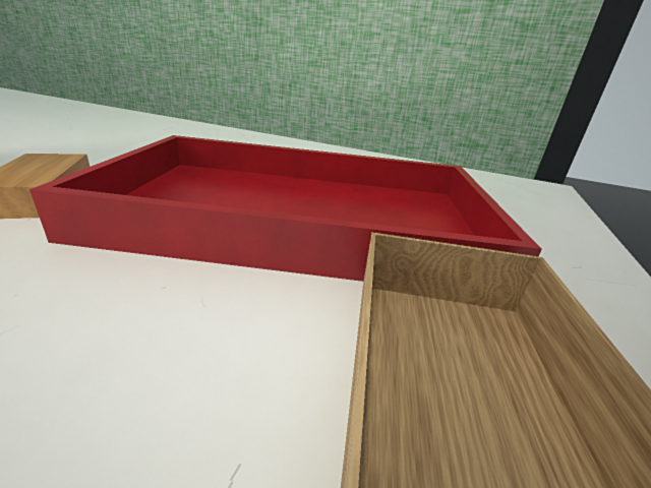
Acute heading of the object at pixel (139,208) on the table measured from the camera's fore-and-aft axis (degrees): 87
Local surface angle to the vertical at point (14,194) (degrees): 0
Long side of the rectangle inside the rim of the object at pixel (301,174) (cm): 25.8
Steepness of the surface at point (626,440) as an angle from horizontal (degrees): 90
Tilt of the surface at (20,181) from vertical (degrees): 90
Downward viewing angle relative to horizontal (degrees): 29
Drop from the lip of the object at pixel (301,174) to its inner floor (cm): 2.6
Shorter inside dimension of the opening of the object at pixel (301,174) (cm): 14.4
